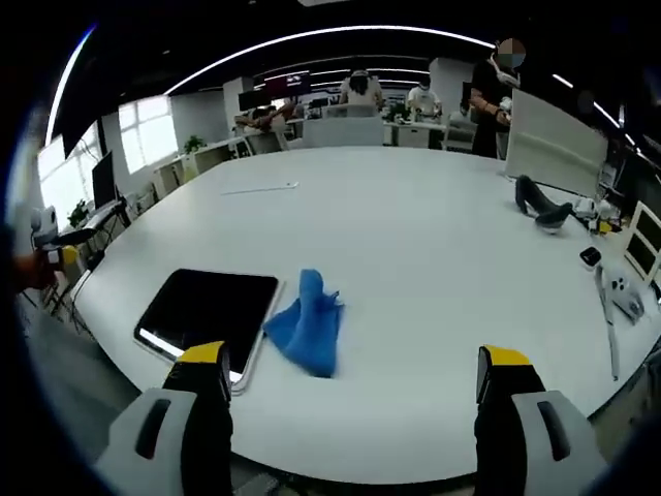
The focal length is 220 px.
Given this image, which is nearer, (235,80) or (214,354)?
(214,354)

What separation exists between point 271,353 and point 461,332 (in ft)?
0.679

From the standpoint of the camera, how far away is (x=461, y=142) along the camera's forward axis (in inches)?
90.93

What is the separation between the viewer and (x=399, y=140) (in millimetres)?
2398

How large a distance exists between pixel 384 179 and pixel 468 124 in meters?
2.666

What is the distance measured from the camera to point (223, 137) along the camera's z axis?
15.129 feet

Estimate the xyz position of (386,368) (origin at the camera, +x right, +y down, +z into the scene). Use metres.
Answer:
(0.042, 0.112, 0.184)

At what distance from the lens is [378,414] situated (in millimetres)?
148

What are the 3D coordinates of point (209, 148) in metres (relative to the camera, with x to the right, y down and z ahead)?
(-2.289, -1.759, 2.883)

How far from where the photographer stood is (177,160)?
10.097 ft

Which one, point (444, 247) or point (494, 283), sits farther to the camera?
point (444, 247)

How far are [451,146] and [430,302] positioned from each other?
2897 mm

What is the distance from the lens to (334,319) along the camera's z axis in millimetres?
226

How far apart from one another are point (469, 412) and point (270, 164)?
102.5 cm

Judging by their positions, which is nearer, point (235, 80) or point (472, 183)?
point (472, 183)

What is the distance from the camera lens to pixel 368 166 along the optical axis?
0.719 metres

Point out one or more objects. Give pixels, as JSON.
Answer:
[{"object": "upright white panel", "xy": [552, 141]}]

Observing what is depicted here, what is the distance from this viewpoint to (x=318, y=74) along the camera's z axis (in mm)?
4153
